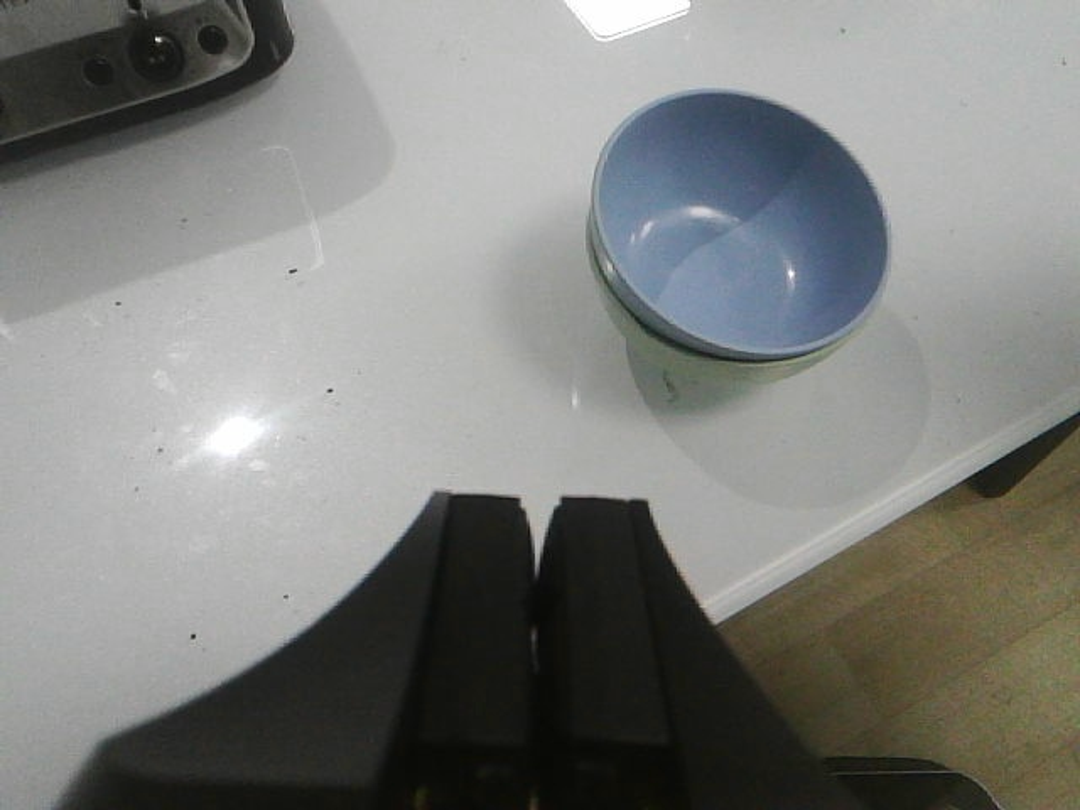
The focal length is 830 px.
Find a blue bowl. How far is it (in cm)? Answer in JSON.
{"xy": [739, 235], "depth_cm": 41.7}
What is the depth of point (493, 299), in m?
0.413
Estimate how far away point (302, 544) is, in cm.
35.0
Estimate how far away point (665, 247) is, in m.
0.412
